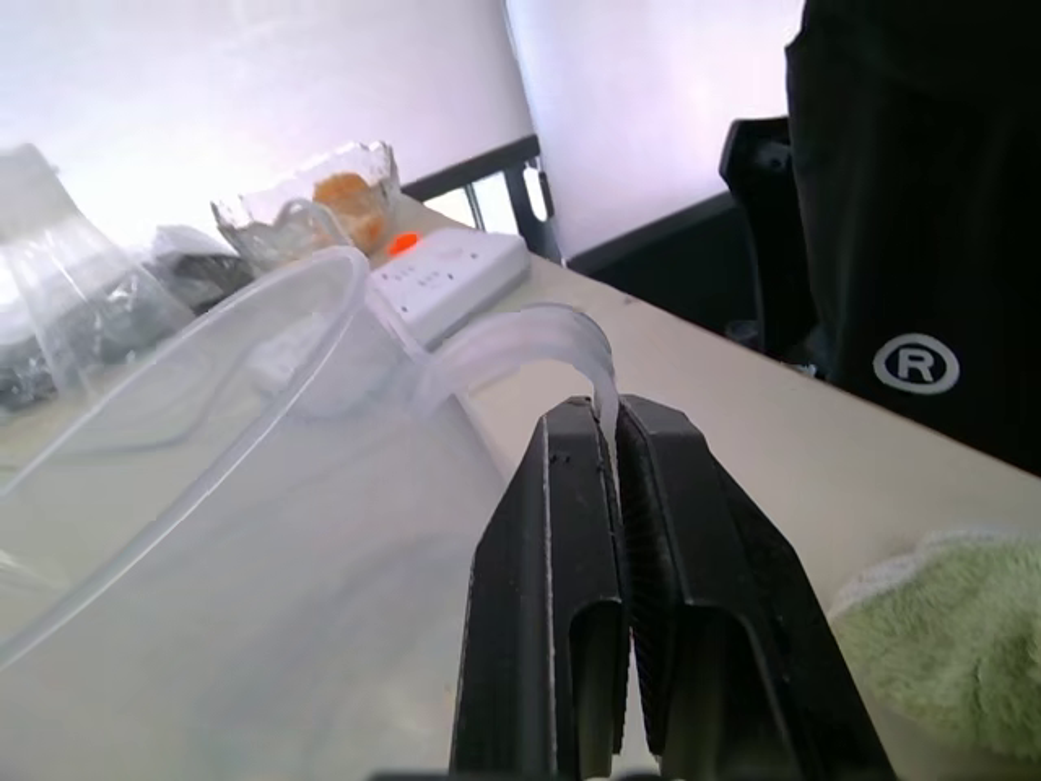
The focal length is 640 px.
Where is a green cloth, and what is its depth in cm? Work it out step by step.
Pixel: (945, 651)
Opposite edges: (934, 539), (934, 737)
Size in the image = 737 - 539 = 198 px
Actual size ≈ 4.8 cm
Distance = focal length · actual size / size in the image = 640 · 4.8 / 198 = 15.5 cm
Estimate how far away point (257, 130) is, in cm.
74.2
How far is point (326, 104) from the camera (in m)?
0.77
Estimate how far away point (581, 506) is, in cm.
6.7
